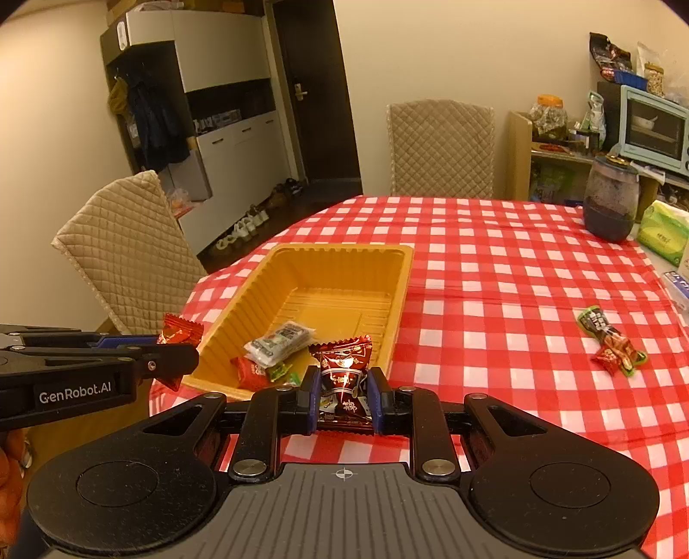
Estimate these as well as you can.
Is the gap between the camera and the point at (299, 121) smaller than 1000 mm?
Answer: nope
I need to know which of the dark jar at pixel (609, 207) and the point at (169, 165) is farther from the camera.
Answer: The farther one is the point at (169, 165).
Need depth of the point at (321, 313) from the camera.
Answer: 452 mm, roughly.
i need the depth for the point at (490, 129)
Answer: Somewhere near 1046 mm.
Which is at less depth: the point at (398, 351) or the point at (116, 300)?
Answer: The point at (398, 351) is the nearer one.
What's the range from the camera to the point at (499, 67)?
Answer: 1009 mm.
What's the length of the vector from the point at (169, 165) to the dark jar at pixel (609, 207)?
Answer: About 2573 mm, straight-line.
